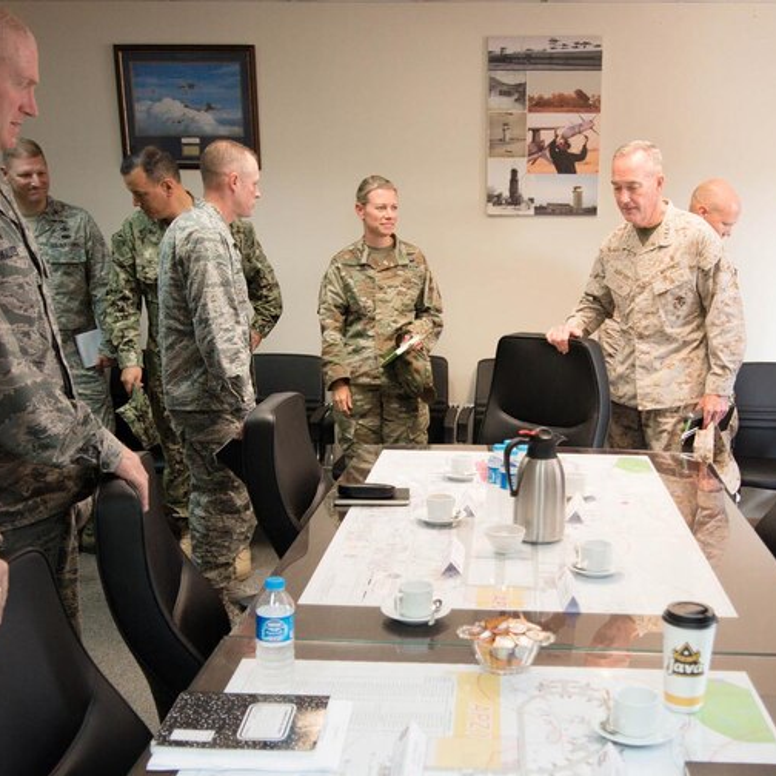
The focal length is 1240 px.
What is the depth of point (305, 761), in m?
1.541
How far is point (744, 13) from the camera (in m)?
5.581
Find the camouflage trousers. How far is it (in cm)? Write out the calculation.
Pixel: (214, 499)
Edges: (204, 413), (231, 613)
Apparent size = sqrt((231 - 204)**2 + (613 - 413)**2) = 202 px
Real size ~ 68.7 cm
Depth = focal length * real size / apparent size = 1240 * 68.7 / 202 = 421.7 cm
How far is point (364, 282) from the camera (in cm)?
499.8
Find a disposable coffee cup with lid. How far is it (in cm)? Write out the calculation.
Pixel: (685, 655)
Edges: (682, 712), (690, 601)
Apparent size = sqrt((690 - 682)**2 + (712 - 601)**2) = 111 px
Real size ~ 15.2 cm
Depth = focal length * real size / apparent size = 1240 * 15.2 / 111 = 169.8 cm
